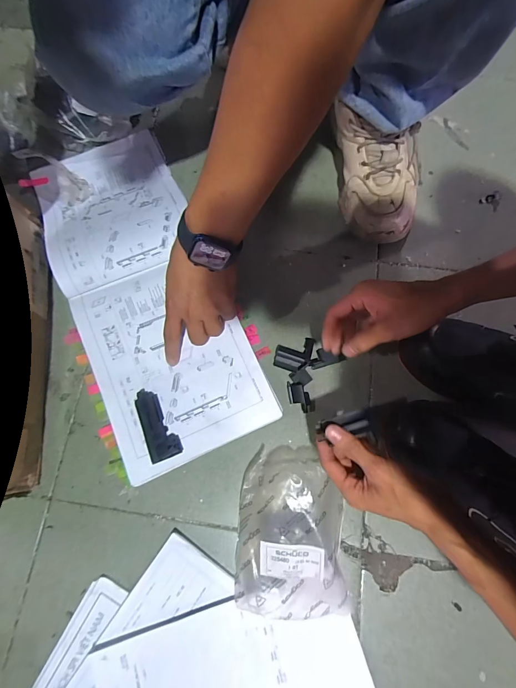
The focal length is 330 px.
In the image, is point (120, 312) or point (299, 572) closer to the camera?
point (299, 572)

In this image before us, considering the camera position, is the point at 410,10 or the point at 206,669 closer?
the point at 410,10

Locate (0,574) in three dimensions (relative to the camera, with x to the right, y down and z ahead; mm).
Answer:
(-300, 269, 386)

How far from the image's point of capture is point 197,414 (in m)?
0.430

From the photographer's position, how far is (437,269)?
50.7 centimetres

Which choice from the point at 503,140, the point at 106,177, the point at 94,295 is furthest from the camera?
the point at 503,140

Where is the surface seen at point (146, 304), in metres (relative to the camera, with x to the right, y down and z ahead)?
(-0.156, -0.054, 0.461)

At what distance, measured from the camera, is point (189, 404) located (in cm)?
43.4

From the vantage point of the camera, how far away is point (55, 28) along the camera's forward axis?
0.296 metres

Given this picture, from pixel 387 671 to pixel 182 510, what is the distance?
28.9cm

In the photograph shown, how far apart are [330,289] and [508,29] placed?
303 mm

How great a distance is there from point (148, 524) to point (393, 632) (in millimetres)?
312

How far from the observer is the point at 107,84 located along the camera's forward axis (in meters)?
0.325

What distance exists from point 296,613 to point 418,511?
17.7 cm

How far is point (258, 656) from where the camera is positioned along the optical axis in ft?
1.199

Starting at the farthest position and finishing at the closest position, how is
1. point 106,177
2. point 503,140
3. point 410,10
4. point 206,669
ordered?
point 503,140 → point 106,177 → point 206,669 → point 410,10

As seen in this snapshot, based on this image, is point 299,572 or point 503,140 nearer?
point 299,572

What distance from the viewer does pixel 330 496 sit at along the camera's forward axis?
0.365 m

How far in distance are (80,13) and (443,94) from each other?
0.395 m

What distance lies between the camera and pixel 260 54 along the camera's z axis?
0.206 metres

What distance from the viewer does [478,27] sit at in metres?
0.284

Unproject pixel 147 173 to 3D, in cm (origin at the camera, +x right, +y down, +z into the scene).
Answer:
(-17.5, -26.9, 52.4)

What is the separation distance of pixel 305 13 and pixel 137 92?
0.776 feet
